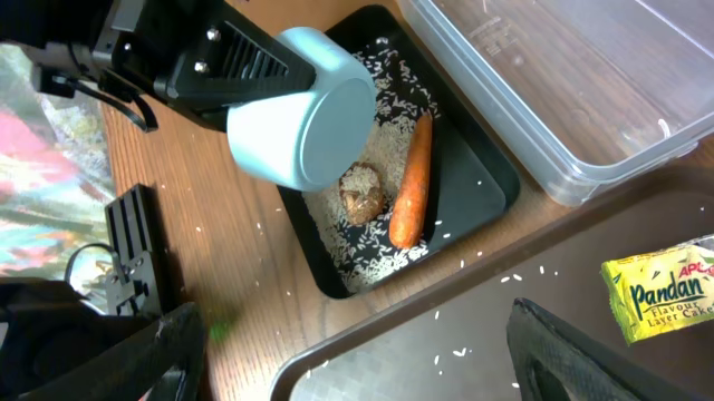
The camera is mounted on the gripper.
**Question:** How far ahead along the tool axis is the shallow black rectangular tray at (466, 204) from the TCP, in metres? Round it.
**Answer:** 0.22 metres or so.

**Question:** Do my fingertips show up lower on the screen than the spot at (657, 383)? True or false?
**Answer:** False.

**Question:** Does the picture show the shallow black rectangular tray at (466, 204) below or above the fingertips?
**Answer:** In the picture, the shallow black rectangular tray at (466, 204) is above the fingertips.

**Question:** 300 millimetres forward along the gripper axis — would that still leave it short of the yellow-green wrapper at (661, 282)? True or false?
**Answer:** false

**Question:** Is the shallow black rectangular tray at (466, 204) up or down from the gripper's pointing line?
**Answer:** The gripper should go down.

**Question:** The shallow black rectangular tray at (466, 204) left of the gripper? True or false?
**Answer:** false

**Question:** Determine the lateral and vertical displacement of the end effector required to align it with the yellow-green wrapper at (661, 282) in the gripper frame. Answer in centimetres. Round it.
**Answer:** It's 21 centimetres right and 8 centimetres down in the gripper's frame.

